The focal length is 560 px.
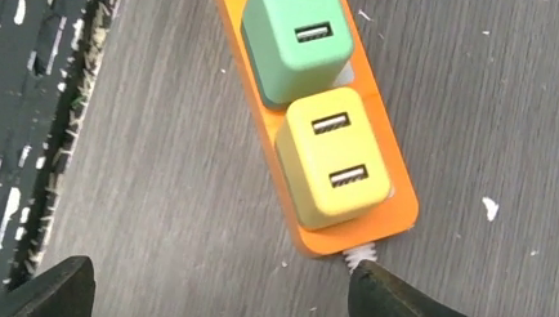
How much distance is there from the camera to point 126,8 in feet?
0.867

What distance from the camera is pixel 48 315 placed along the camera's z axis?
108 mm

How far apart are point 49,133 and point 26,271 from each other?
64 mm

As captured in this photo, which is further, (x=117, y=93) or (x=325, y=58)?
(x=117, y=93)

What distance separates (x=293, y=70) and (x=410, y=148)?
0.320ft

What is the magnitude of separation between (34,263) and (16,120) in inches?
2.62

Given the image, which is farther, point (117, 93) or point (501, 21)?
point (501, 21)

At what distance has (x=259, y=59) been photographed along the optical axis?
0.665 feet

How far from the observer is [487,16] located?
0.278m

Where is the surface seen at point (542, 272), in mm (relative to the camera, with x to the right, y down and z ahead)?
(116, 51, 255)

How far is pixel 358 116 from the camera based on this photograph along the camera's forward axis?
0.184 meters

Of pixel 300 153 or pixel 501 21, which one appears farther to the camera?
pixel 501 21

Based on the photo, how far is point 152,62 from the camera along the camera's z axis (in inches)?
10.24

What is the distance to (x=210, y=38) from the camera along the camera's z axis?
0.265 metres

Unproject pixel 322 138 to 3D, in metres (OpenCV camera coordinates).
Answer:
(0.013, -0.006, 0.181)

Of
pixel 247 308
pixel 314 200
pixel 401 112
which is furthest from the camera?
pixel 401 112

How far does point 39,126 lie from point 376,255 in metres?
0.164

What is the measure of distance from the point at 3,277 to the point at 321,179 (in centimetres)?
15.4

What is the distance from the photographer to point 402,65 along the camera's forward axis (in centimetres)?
26.9

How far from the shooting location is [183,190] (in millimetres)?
249

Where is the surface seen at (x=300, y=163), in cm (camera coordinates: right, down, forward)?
(0.6, 0.2, 18.2)

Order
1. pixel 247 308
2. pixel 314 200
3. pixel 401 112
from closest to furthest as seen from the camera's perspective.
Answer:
1. pixel 314 200
2. pixel 247 308
3. pixel 401 112

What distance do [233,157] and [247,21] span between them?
0.069 metres
